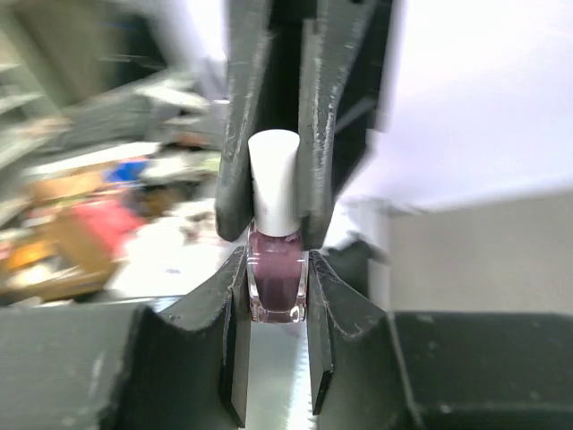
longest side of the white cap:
3.2 centimeters.
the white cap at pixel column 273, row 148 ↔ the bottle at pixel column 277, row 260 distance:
3.4 centimeters.
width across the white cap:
1.2 centimeters.
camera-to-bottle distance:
10.7 centimeters.
